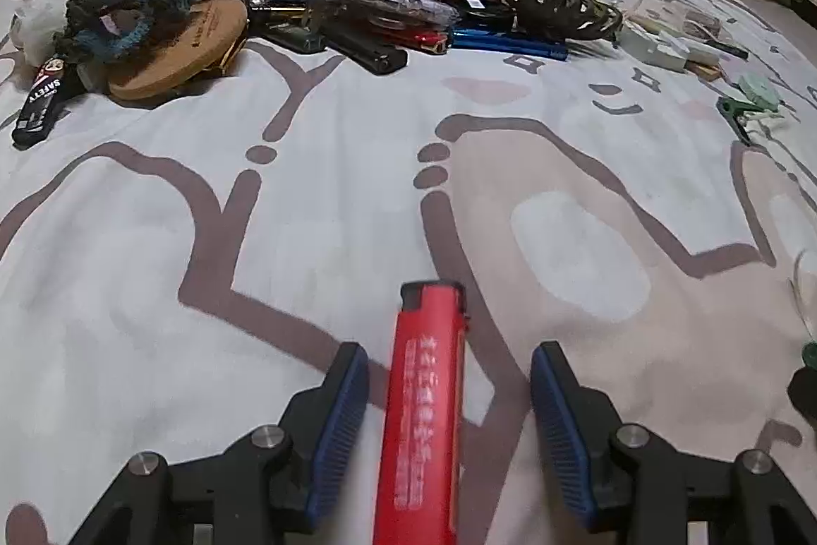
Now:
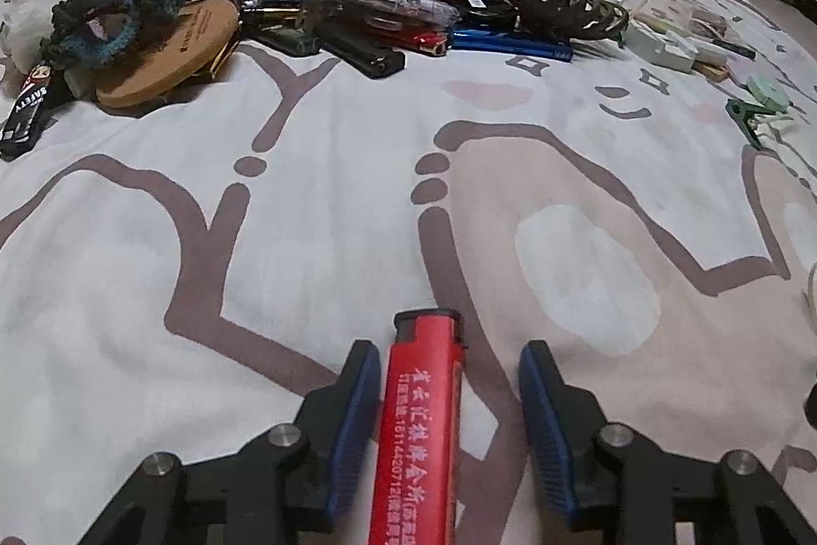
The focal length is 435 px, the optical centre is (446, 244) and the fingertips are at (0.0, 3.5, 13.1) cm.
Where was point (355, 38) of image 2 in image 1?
[360, 36]
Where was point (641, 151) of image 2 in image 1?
[632, 145]
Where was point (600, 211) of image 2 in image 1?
[592, 198]
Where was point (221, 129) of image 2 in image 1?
[232, 120]
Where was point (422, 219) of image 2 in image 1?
[425, 202]
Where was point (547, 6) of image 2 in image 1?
[543, 7]
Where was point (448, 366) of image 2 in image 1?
[453, 333]
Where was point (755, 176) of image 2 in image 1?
[744, 169]
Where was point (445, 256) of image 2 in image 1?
[447, 235]
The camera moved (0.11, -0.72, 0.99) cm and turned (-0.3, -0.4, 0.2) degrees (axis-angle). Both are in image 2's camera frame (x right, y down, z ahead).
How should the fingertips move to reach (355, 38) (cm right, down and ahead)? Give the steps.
In image 1: (360, 36)
Lens distortion: too large to triangulate
Depth ≈ 22.8 cm
Right of the camera ≈ -5.2 cm
Down from the camera ≈ -12.0 cm
Offset = (right, down, depth) − fingertips = (-5.2, -12.0, 22.8) − (0.0, 3.5, 13.1) = (-5.2, -15.5, 9.7) cm
Between the fingers? no
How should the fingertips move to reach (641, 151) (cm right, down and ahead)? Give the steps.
In image 1: (632, 145)
Lens distortion: too large to triangulate
Depth ≈ 20.2 cm
Right of the camera ≈ 9.9 cm
Down from the camera ≈ -4.8 cm
Offset = (right, down, depth) − fingertips = (9.9, -4.8, 20.2) − (0.0, 3.5, 13.1) = (9.9, -8.3, 7.1) cm
Between the fingers? no
